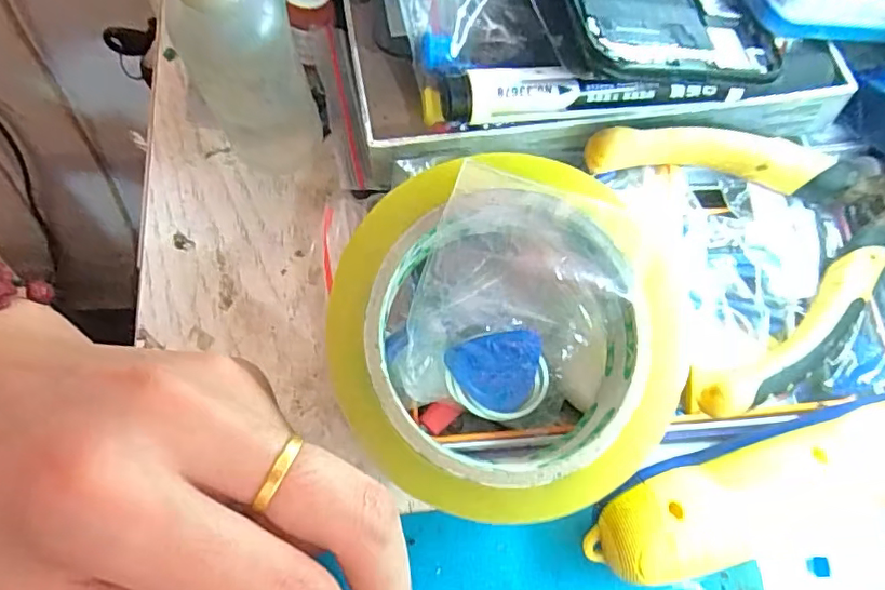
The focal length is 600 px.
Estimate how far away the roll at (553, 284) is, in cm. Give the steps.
Edges: (505, 152), (505, 525)
Real size ≈ 11.6 cm
Size in the image = 525 - 152 = 373 px
Depth = focal length · real size / size in the image = 600 · 11.6 / 373 = 18.7 cm
